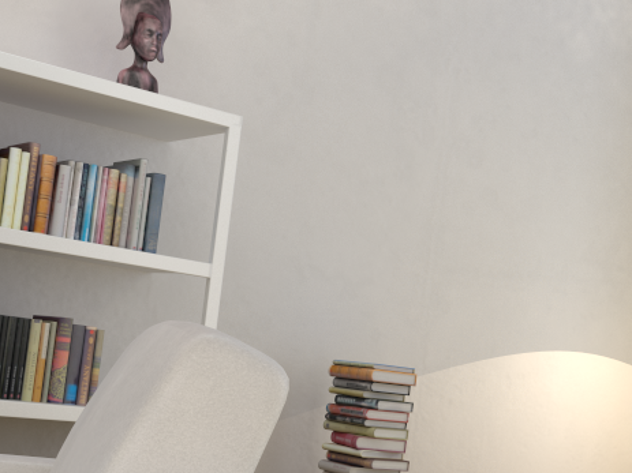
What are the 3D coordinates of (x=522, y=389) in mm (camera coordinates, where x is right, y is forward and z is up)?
(879, 5091, -651)

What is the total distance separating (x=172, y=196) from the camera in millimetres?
4142

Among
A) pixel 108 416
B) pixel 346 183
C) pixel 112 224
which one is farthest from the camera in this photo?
pixel 346 183

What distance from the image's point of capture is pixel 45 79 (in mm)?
3411

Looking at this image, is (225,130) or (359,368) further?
(359,368)

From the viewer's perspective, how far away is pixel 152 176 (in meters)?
3.66

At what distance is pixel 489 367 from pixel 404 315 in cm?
51

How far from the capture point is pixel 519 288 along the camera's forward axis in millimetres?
5091

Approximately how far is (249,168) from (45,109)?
30.8 inches

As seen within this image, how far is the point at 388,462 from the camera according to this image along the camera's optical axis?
4.07m

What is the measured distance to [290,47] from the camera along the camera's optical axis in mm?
4435

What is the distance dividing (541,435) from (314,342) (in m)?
1.29

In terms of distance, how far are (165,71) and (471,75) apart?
4.59 feet

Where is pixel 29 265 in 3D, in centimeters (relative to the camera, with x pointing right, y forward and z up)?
(-89, 384, -9)

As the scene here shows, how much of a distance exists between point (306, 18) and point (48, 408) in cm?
182

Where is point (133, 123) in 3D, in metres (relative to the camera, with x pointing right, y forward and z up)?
(-0.57, 3.88, 0.35)

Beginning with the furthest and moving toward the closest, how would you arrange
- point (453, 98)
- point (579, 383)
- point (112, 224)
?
point (579, 383), point (453, 98), point (112, 224)

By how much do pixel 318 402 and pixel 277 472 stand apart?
30 centimetres

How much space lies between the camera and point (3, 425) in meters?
3.78

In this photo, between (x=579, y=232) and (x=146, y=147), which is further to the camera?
(x=579, y=232)

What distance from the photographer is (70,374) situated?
11.4 feet

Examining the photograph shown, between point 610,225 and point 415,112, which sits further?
point 610,225

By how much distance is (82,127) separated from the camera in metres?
3.96
